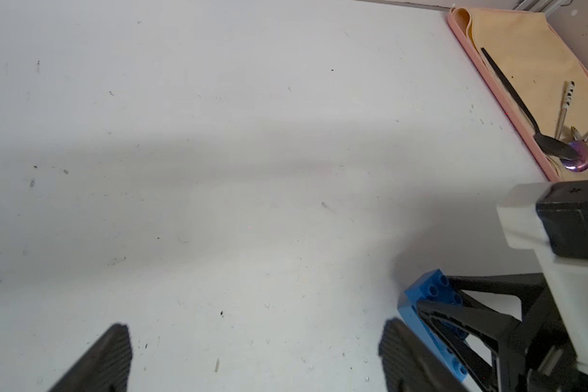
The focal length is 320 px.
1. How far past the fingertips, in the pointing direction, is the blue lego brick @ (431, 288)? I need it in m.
about 0.124m
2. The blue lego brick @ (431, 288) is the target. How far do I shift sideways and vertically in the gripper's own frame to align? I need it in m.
right by 0.146m, down by 0.123m
